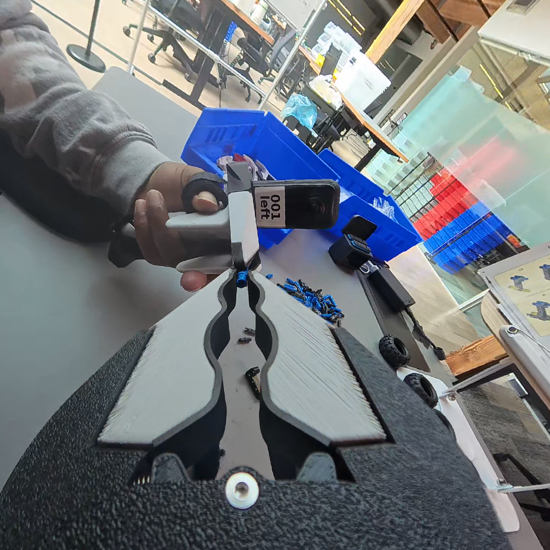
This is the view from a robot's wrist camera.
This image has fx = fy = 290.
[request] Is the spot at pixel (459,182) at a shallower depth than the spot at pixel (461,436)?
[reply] No.
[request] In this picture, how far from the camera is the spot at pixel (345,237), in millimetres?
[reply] Around 625 millimeters.
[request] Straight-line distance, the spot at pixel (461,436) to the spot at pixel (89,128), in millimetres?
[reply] Around 653 millimeters.
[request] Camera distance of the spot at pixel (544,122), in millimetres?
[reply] Around 4193 millimeters.
